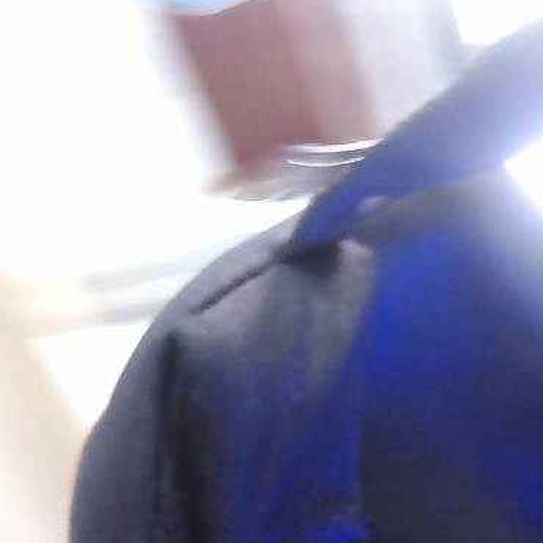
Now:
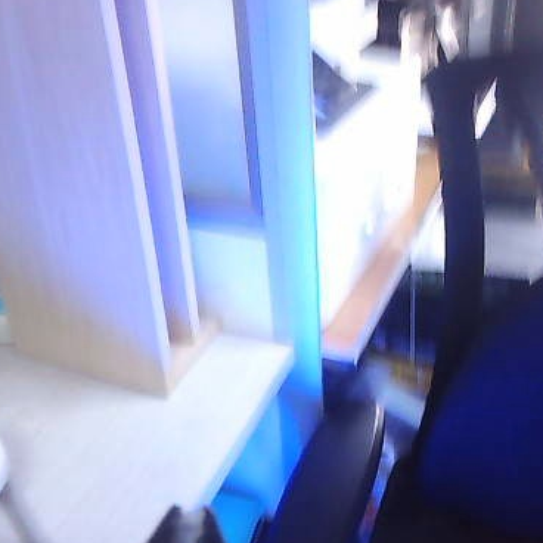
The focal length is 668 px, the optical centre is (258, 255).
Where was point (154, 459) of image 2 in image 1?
out of view
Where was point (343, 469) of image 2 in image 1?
out of view
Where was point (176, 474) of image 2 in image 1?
out of view
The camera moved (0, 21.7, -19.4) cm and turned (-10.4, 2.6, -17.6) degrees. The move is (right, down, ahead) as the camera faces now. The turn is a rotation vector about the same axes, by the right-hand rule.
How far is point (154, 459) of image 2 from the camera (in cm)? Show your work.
Same point in image 1: out of view, so can't triangulate
Depth by eye ≈ 62.1 cm
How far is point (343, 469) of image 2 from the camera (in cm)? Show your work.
Same point in image 1: out of view, so can't triangulate
Depth by eye ≈ 71.2 cm
